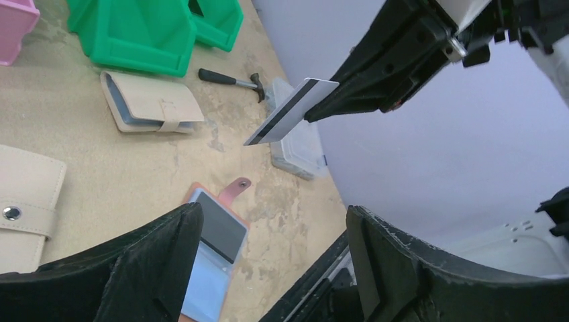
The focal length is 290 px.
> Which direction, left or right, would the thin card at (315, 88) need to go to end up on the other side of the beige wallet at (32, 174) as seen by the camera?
Left
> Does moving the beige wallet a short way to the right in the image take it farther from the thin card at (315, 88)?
No
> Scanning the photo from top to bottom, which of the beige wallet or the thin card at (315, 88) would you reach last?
The beige wallet
